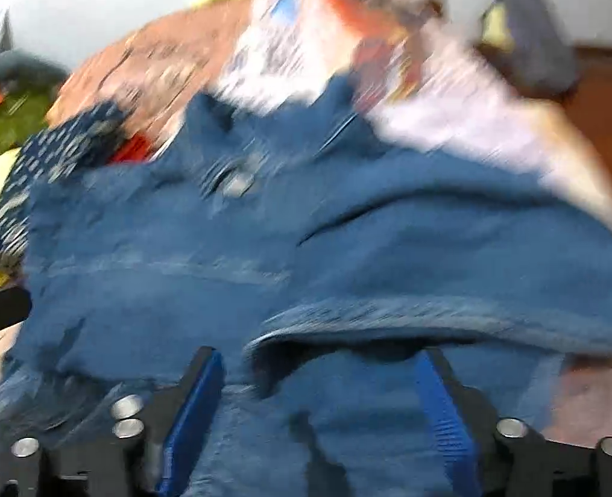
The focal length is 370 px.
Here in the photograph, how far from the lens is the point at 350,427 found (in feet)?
0.54

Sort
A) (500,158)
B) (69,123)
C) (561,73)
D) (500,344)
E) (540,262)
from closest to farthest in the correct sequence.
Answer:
(500,344) → (540,262) → (500,158) → (69,123) → (561,73)

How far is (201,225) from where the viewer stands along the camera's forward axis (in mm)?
299

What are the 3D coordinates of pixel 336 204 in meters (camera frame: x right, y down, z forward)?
(0.017, -0.025, 0.206)

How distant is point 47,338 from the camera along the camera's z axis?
25.7cm

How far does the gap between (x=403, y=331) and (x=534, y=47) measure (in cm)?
139.8

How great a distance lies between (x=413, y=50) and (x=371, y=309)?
0.48m

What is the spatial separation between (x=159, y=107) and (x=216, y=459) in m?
0.62

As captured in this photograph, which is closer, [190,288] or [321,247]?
[321,247]

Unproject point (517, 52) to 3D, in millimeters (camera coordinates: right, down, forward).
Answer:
(765, -728, 1062)

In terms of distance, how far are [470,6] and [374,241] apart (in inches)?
60.31

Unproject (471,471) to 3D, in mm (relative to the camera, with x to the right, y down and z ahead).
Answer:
(35, 46, 62)

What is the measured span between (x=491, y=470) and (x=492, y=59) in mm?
1646

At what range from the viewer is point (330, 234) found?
7.89 inches

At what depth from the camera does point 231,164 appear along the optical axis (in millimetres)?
323

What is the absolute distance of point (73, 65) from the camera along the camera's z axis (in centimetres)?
138.6

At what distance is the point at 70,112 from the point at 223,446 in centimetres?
68.8

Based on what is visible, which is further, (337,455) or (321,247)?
(321,247)

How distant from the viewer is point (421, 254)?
0.573 ft

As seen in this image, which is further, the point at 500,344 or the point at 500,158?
the point at 500,158

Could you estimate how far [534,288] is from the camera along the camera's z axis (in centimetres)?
16.7

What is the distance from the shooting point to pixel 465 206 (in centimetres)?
18.6

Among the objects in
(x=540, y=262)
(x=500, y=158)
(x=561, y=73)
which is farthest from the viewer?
(x=561, y=73)
